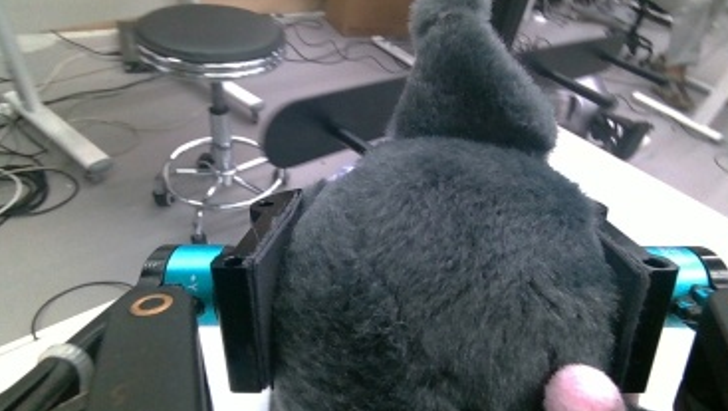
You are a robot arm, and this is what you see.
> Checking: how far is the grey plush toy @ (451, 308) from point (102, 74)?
roughly 1.997 m
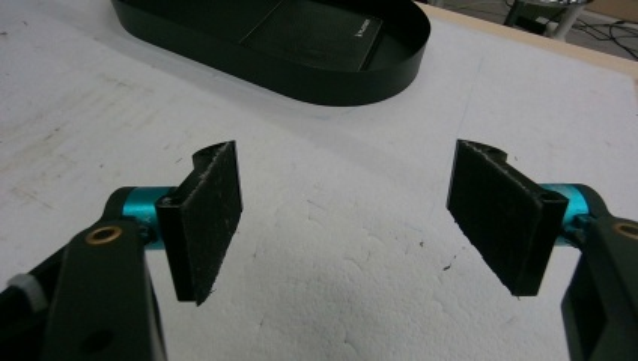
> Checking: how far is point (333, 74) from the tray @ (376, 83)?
roughly 0.033 m
